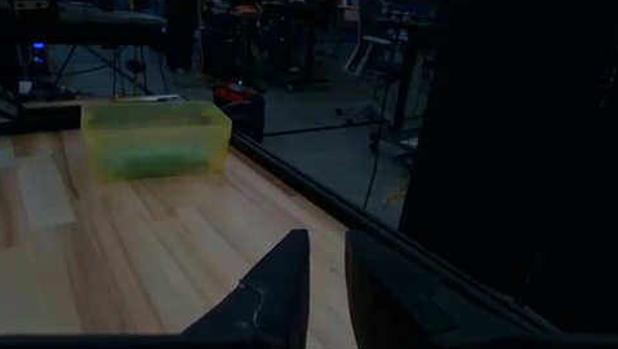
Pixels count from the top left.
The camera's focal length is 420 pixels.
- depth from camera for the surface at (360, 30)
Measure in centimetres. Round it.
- Around 371 centimetres.
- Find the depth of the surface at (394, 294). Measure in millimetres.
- Around 71 millimetres.
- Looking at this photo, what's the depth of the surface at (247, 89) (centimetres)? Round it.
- Around 307 centimetres.
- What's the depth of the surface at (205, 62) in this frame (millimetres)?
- Around 4426 millimetres.
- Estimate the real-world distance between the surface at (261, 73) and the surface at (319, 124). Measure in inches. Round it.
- Around 52 inches.
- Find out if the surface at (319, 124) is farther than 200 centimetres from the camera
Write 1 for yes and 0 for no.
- 1
